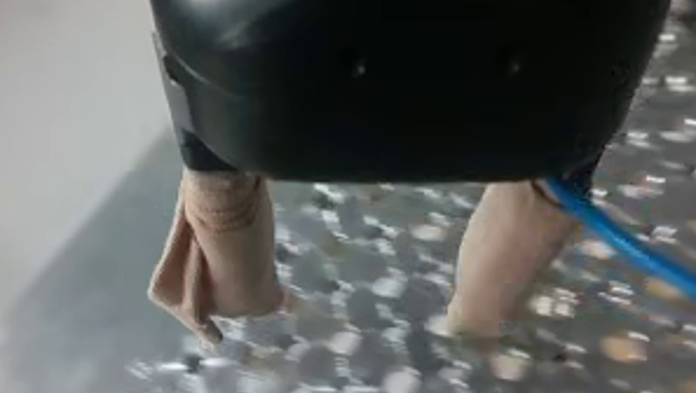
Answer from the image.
[INFO] closer one (the point at (1, 256), the point at (284, 384)): The point at (284, 384)
[INFO] viewer distance to the point at (83, 146): 43.1 in
[INFO] closer one (the point at (94, 83), the point at (146, 328)): The point at (146, 328)
